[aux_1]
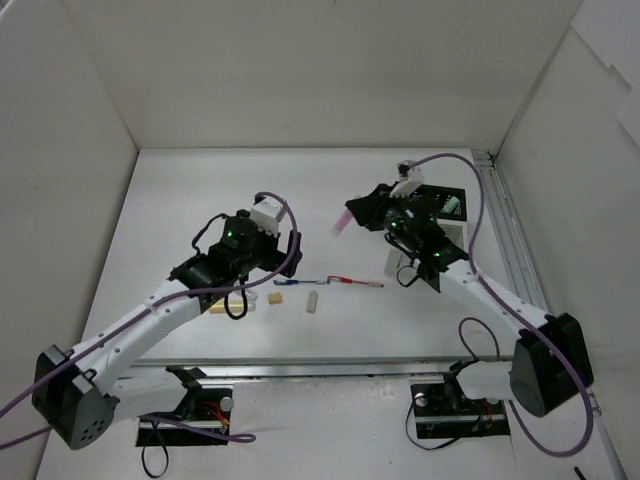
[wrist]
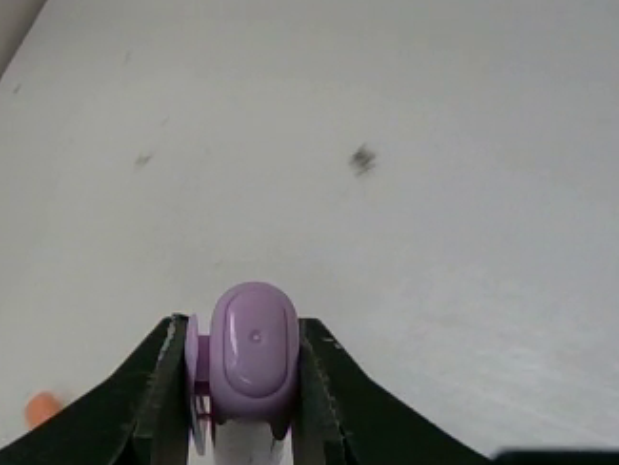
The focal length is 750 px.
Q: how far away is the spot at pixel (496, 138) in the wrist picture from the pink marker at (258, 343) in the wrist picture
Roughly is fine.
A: About 34 centimetres apart.
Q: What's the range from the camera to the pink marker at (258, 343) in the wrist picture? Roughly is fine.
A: Close to 12 centimetres.
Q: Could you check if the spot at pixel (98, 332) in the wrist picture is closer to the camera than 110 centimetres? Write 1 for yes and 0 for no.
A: 1
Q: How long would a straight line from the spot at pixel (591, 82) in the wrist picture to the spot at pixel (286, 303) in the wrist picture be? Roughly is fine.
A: Close to 35 centimetres.
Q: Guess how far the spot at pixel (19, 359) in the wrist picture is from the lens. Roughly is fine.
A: That's 55 centimetres.
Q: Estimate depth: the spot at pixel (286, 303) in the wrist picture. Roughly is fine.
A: The spot at pixel (286, 303) in the wrist picture sits about 13 centimetres away.
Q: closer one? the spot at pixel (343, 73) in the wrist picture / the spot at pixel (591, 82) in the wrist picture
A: I'd say the spot at pixel (591, 82) in the wrist picture.
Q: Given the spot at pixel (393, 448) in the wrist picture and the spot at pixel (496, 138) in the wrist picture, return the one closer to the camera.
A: the spot at pixel (393, 448) in the wrist picture
